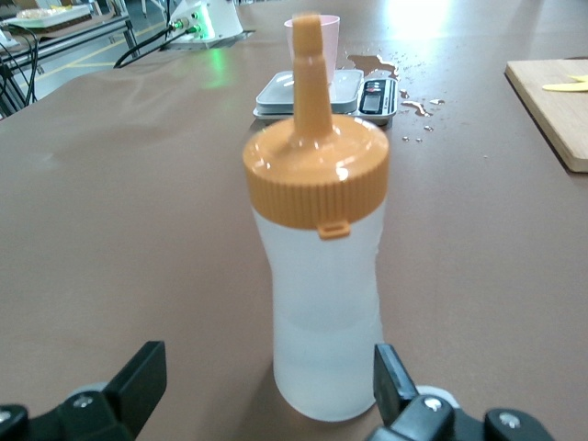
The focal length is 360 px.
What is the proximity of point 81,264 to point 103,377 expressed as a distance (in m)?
0.132

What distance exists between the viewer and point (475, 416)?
19.7cm

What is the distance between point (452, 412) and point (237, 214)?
0.950 ft

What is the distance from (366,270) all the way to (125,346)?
0.662ft

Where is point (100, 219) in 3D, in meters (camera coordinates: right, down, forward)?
(-0.211, -0.003, 0.382)

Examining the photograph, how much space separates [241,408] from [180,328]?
79 mm

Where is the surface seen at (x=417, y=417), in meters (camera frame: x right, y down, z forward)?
(0.034, 0.055, 0.098)

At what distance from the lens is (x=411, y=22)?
96.8cm

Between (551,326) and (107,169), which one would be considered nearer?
(551,326)

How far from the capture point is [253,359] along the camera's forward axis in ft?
0.780

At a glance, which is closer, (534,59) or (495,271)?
(495,271)

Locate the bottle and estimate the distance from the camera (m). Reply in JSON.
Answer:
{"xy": [321, 276], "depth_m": 0.134}

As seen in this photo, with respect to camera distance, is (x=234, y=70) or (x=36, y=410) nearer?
(x=36, y=410)

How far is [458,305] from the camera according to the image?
255 millimetres

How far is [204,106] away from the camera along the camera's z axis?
61.3 cm

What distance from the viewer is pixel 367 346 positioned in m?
0.177

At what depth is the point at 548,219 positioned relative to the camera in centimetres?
31.4

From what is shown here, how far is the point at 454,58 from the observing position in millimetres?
690
